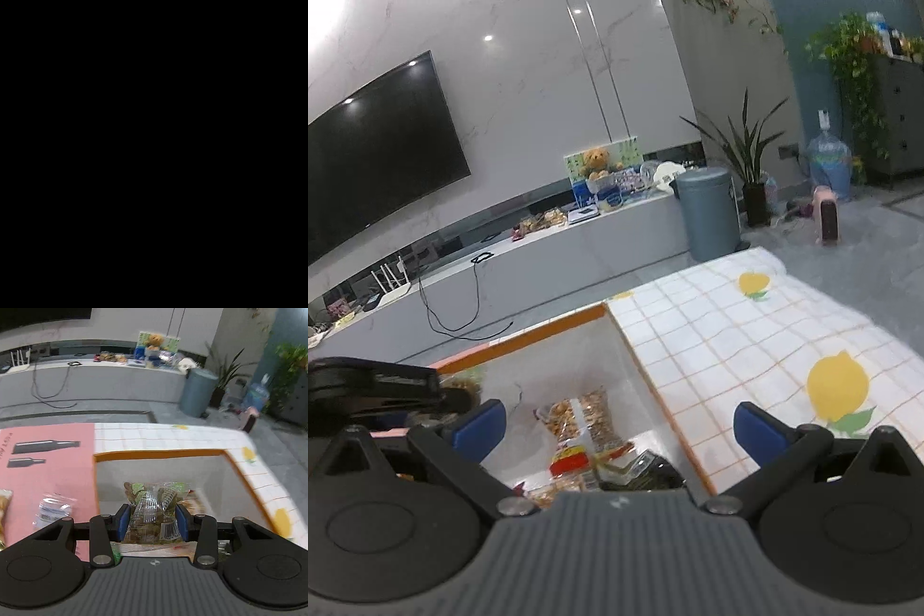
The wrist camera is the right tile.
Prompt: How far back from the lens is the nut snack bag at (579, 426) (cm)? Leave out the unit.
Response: 31.4

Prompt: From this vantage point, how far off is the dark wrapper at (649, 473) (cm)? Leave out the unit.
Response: 27.0

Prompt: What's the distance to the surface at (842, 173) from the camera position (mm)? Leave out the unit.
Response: 1648

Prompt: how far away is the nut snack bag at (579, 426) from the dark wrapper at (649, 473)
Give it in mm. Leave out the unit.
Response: 81

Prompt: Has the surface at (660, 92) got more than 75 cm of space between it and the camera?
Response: Yes

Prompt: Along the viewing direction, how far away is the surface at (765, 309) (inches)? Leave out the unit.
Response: 17.6

